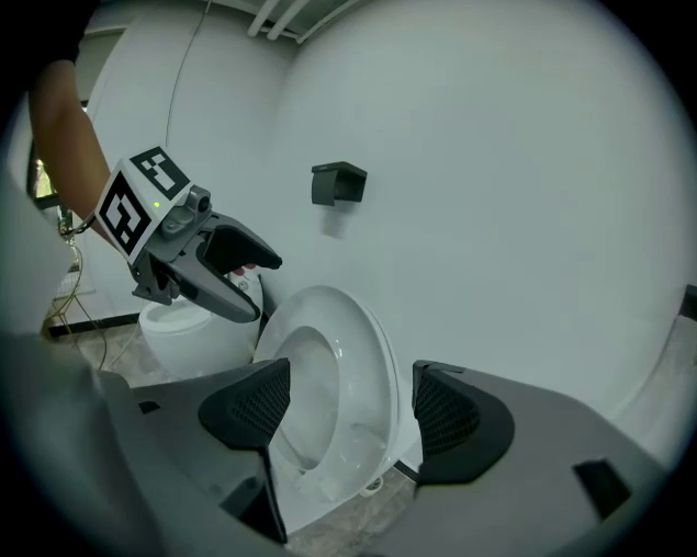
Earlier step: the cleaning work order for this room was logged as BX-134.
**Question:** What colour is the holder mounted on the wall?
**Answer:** Dark grey or black

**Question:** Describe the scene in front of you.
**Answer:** You are in a room with pale walls, facing white bathroom fixtures with your gripper jaws open in the foreground. A person's arm reaches in from the left with another grey gripper that carries black-and-white square markers. A dark holder is mounted on the wall above.

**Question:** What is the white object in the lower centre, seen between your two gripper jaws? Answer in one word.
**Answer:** Toilet

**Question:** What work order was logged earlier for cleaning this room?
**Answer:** The work order logged earlier was BX-134.

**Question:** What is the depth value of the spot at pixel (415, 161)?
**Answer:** About 36.2cm

